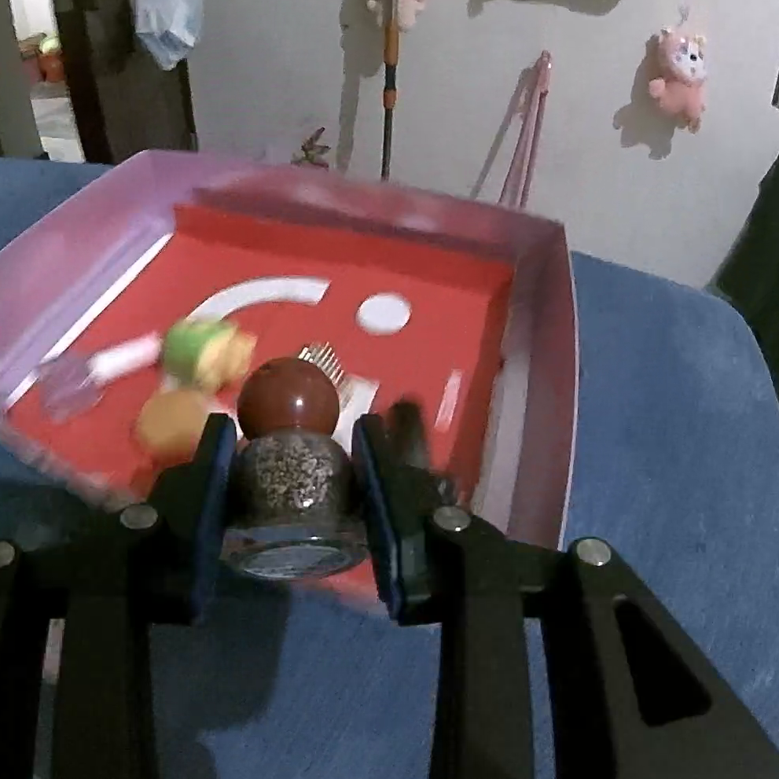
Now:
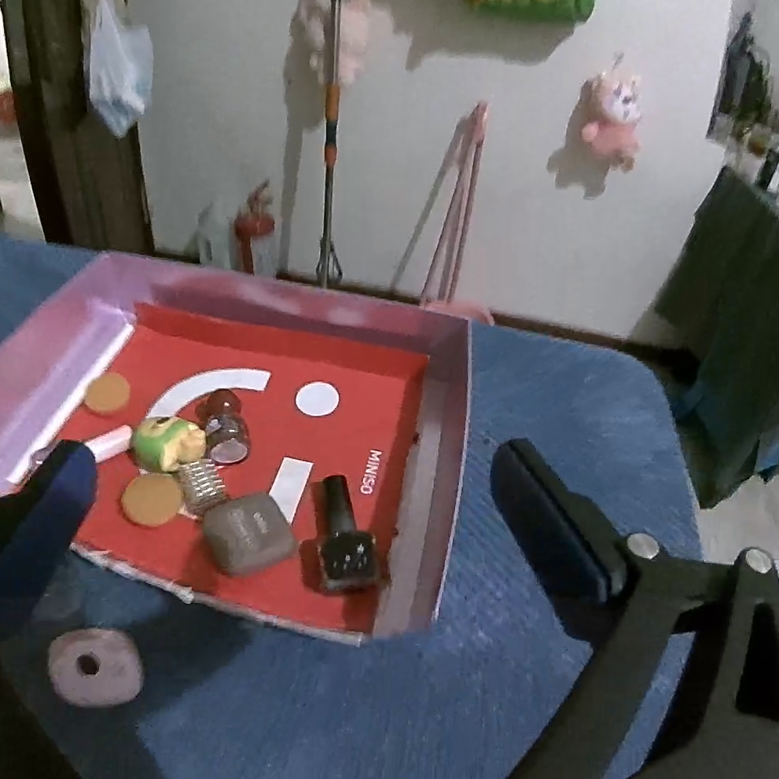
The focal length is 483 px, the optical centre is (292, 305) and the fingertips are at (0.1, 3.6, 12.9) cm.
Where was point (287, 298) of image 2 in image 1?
[349, 200]
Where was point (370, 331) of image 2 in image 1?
[446, 237]
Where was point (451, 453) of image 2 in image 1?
[549, 378]
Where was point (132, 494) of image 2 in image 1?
[152, 411]
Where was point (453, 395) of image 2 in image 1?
[543, 317]
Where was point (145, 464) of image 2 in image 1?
[173, 370]
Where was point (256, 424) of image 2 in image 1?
[312, 338]
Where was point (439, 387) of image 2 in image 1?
[524, 311]
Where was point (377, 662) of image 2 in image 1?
[435, 648]
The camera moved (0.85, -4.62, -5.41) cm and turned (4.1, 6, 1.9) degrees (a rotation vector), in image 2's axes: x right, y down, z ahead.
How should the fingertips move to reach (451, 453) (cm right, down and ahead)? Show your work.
In image 1: (549, 378)
Lens distortion: too large to triangulate
Estimated depth ≈ 27.0 cm
Right of the camera ≈ 9.6 cm
Down from the camera ≈ 8.9 cm
Offset = (right, down, depth) − fingertips = (9.6, 8.9, 27.0) − (0.1, 3.6, 12.9) = (9.5, 5.3, 14.1) cm
Between the fingers? no
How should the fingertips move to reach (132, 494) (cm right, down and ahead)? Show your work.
In image 1: (152, 411)
Lens distortion: too large to triangulate
Estimated depth ≈ 27.6 cm
Right of the camera ≈ -10.1 cm
Down from the camera ≈ 11.9 cm
Offset = (right, down, depth) − fingertips = (-10.1, 11.9, 27.6) − (0.1, 3.6, 12.9) = (-10.2, 8.3, 14.7) cm
Between the fingers? no
